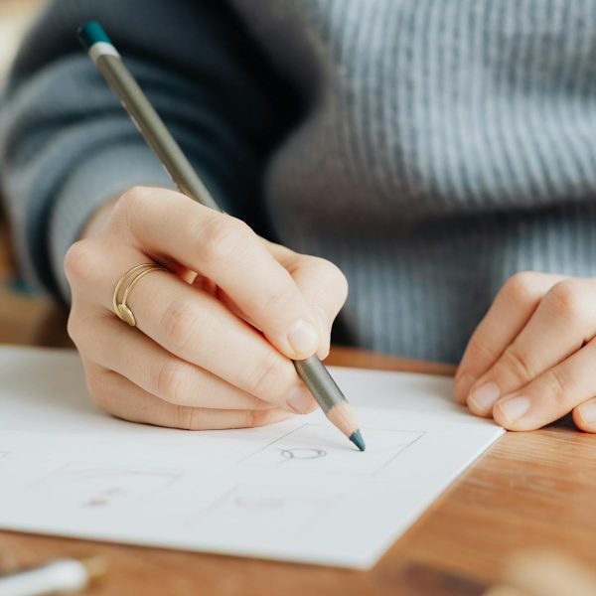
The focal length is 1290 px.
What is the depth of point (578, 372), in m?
0.378
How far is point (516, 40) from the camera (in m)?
0.490
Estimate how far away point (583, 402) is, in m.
0.379
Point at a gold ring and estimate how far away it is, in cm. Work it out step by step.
Location: (132, 281)
Edges: (117, 316), (144, 263)
Span in pixels = √((144 - 117)² + (316 - 263)²) = 59 px
Actual span ≈ 1.7 cm
Distance from the camera = focal length · actual span / span in pixels = 1290 · 1.7 / 59 = 37.2 cm
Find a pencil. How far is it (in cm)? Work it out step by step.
Location: (204, 197)
Edges: (84, 24), (362, 450)
Span in pixels = √((362 - 84)² + (450 - 24)²) = 509 px
Actual span ≈ 16.0 cm
Distance from the camera = focal length · actual span / span in pixels = 1290 · 16.0 / 509 = 40.6 cm
